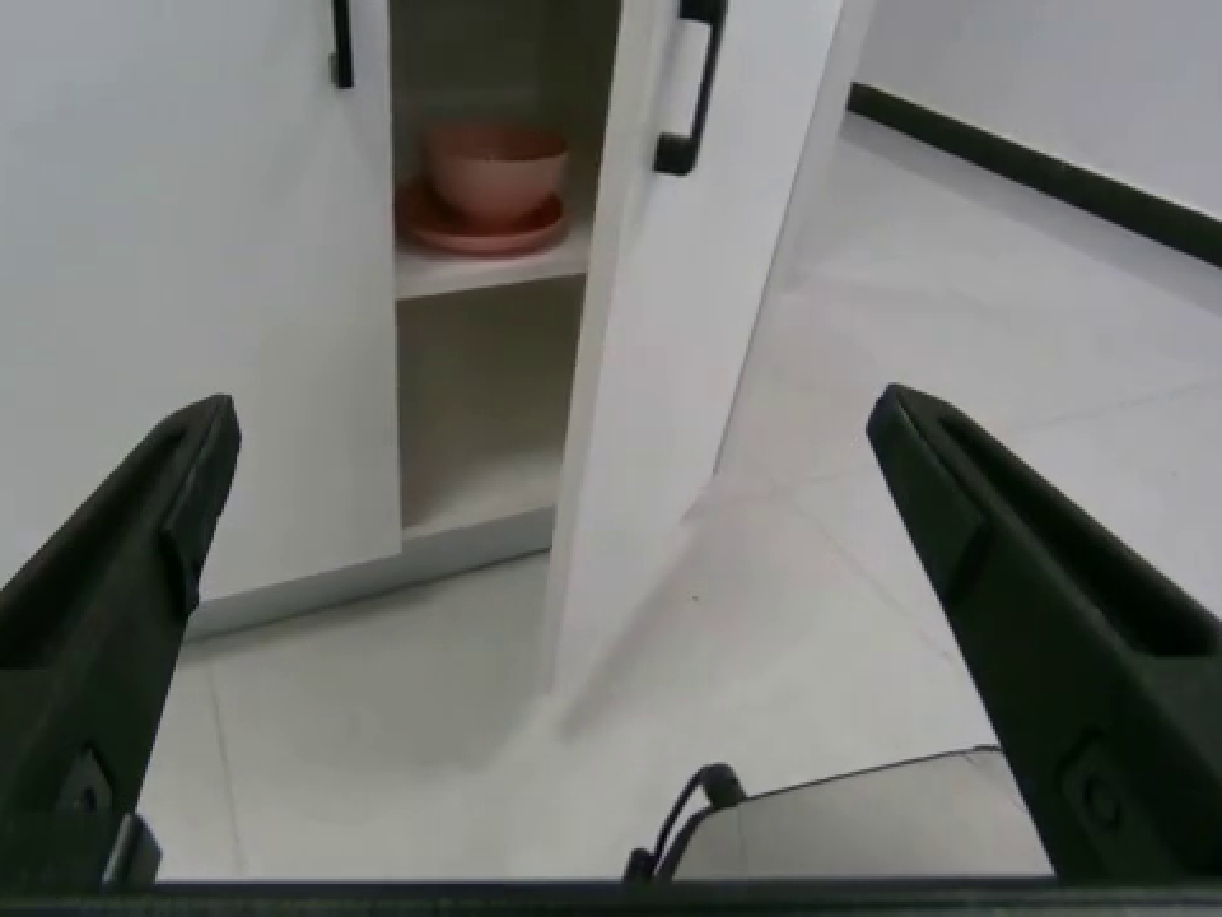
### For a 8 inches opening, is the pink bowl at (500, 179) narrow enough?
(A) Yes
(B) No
(A)

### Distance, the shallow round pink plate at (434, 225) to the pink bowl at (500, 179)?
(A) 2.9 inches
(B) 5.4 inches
(A)

